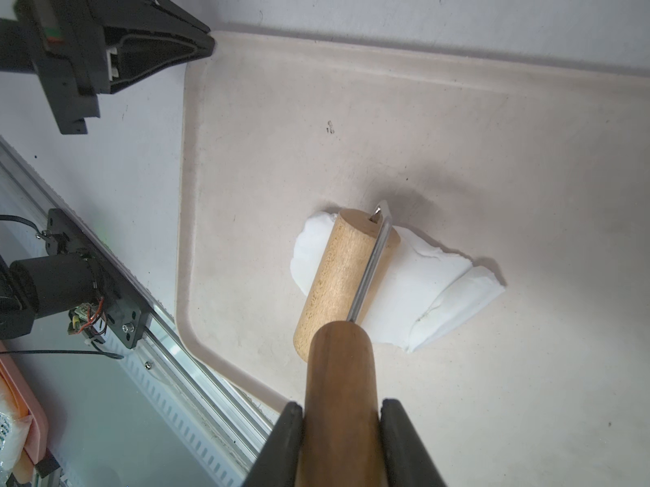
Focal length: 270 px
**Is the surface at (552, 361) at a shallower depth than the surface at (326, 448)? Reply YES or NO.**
NO

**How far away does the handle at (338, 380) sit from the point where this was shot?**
8.4 centimeters

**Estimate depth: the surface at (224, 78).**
22.0 centimeters

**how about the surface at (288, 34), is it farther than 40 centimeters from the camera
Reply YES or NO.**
NO

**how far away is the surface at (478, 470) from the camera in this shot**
19.0 centimeters

